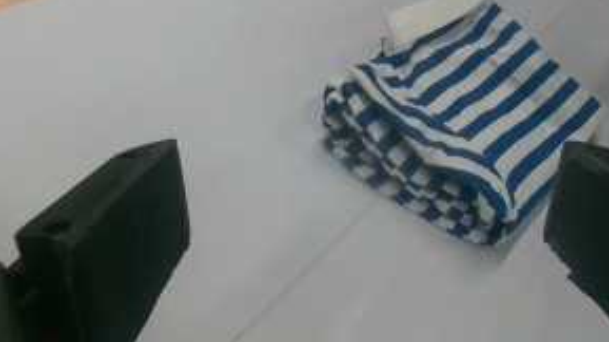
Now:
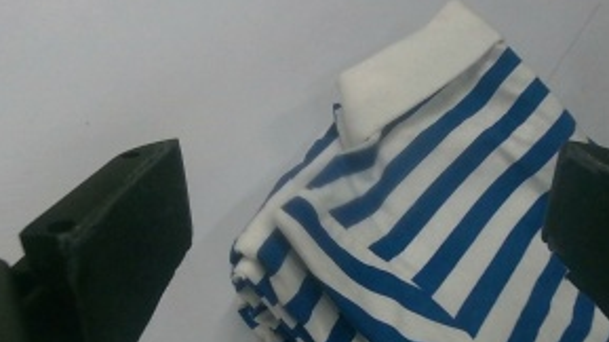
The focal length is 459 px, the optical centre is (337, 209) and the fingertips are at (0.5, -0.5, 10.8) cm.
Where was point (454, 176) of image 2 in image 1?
[459, 74]
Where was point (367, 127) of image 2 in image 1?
[403, 40]
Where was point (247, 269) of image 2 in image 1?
[336, 95]
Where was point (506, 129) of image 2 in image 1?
[493, 49]
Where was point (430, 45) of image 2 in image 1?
[444, 0]
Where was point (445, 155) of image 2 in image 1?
[453, 62]
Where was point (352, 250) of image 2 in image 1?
[395, 97]
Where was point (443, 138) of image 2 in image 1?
[452, 53]
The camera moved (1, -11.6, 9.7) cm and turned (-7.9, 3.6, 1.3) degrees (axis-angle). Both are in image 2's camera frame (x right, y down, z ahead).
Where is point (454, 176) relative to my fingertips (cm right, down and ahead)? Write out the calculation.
Same point in image 1: (459, 74)
Lens distortion: small
Corrected for the turn = (459, 74) rotated by (7.9, -3.6, -1.3) degrees = (430, 2)
Shift in y = 2 - 176 = -174 px
Pixels from centre = 2 - 209 = -207 px
Depth = (focal length × move down - pixels from centre × move ahead) / shift = (459 × (-11.6) - (-207) × 9.7) / (-174) = (-5324.4 - (-2007.9)) / (-174) = -3316.5 / (-174) = 19.1 cm
Right of the camera = (x - centre x) × depth / focal length = (454 - 337) × 19.1 / 459 = 4.9 cm
Down from the camera = (y - centre y) × depth / focal length = (176 - 209) × 19.1 / 459 = -1.4 cm
From the fingertips = (right, down, depth) - fingertips = (4.9, -1.4, 19.1) - (0.5, -0.5, 10.8) = (4.4, -0.9, 8.3) cm
Between the fingers? no
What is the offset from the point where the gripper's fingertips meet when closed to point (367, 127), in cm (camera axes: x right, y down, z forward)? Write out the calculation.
Same point in image 1: (403, 40)
Lens distortion: small
Corrected for the turn = (403, 40) rotated by (7.9, -3.6, -1.3) degrees = (372, -36)
Shift in y = -36 - 127 = -163 px
Pixels from centre = -36 - 209 = -245 px
Depth = (focal length × move down - pixels from centre × move ahead) / shift = (459 × (-11.6) - (-245) × 9.7) / (-163) = (-5324.4 - (-2376.5)) / (-163) = -2947.9 / (-163) = 18.1 cm
Right of the camera = (x - centre x) × depth / focal length = (367 - 337) × 18.1 / 459 = 1.2 cm
Down from the camera = (y - centre y) × depth / focal length = (127 - 209) × 18.1 / 459 = -3.2 cm
From the fingertips = (right, down, depth) - fingertips = (1.2, -3.2, 18.1) - (0.5, -0.5, 10.8) = (0.7, -2.7, 7.3) cm
Between the fingers? no
